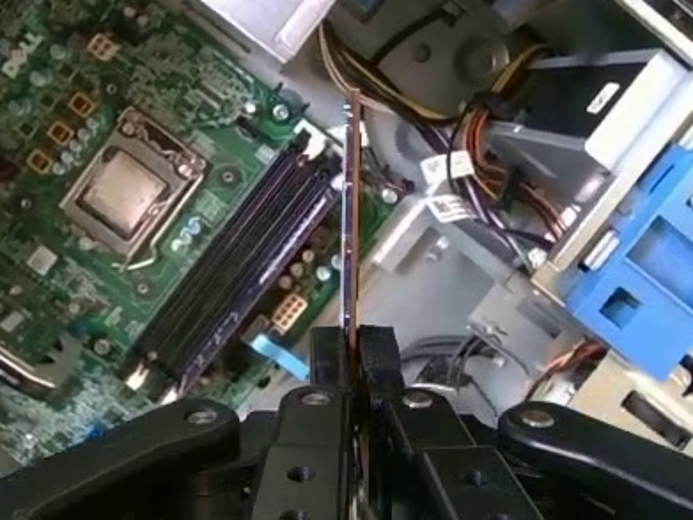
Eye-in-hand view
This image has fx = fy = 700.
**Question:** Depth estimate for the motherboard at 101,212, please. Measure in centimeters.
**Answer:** 36.2 centimeters.

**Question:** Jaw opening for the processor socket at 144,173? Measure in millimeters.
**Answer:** 50 millimeters.

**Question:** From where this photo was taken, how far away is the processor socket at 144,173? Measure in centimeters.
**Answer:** 36.1 centimeters.

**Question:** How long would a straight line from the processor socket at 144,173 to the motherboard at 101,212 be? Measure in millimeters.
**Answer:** 30 millimeters.

